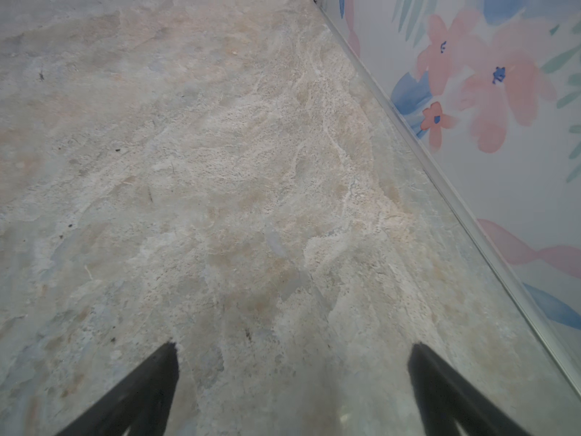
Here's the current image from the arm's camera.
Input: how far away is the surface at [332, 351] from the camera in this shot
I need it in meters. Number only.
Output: 0.157
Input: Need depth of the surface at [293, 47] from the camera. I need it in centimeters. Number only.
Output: 28.4
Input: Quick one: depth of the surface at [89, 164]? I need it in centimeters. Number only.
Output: 19.4
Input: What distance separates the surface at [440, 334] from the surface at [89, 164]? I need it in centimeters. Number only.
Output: 28.5
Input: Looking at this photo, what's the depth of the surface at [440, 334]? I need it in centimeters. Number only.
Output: 16.7
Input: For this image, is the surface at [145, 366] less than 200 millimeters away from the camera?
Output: yes
